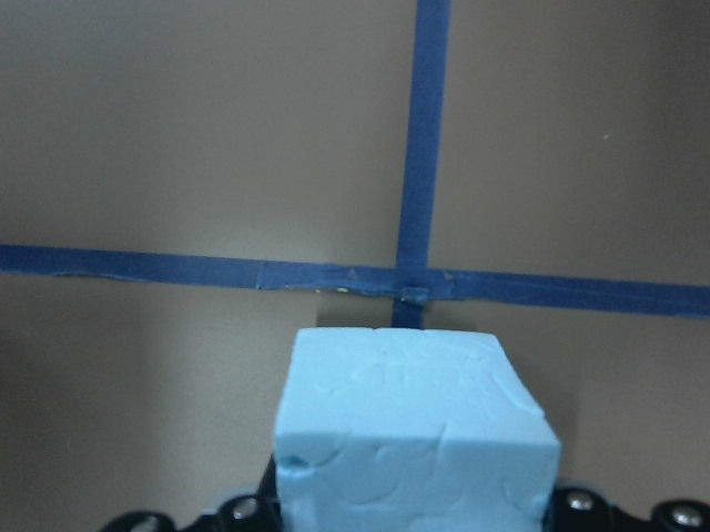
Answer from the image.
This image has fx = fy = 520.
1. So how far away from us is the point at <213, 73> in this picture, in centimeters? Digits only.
16.5
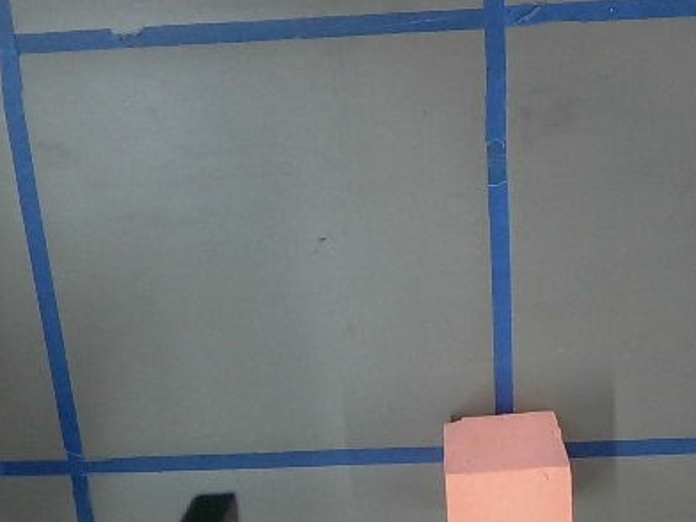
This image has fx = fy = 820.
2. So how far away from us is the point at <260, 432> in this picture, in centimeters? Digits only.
47.7
